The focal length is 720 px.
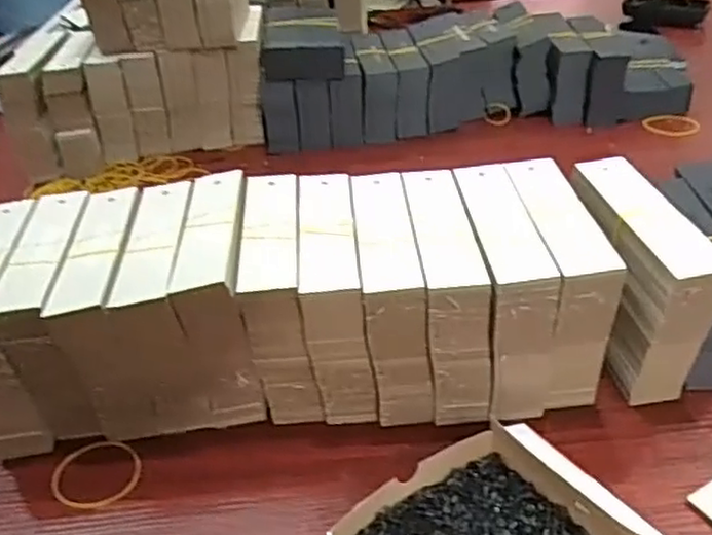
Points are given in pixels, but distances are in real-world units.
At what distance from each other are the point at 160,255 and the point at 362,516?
17.9 centimetres

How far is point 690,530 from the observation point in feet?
1.17

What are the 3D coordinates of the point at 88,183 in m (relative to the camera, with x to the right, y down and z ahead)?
(-0.260, -0.082, 0.701)

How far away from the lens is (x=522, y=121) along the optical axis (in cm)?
76.0

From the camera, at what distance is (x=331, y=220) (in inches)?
16.83

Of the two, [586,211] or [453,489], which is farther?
[586,211]

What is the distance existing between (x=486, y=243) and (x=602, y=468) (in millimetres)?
139

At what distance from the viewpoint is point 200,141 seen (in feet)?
2.48

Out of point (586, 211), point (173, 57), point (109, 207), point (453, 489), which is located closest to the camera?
point (453, 489)

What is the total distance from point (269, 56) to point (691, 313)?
0.47 metres

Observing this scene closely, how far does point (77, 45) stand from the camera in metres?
0.72

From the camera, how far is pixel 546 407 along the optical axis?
42.8 centimetres

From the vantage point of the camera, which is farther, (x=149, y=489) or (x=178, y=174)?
(x=178, y=174)

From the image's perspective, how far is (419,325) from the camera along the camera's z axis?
38.5 centimetres

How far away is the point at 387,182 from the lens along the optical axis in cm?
46.6

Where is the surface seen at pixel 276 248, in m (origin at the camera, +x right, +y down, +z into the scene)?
(-0.045, -0.011, 0.405)

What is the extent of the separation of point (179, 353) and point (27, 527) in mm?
119

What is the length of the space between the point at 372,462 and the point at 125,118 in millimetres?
472

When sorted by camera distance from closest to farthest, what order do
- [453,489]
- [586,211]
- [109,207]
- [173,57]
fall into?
[453,489] → [586,211] → [109,207] → [173,57]

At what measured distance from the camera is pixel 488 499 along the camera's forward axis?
371 millimetres

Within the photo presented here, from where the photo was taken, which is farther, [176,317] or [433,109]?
[433,109]

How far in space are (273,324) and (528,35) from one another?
1.637 ft

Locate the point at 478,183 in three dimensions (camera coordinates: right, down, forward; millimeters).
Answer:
(77, -53, 451)
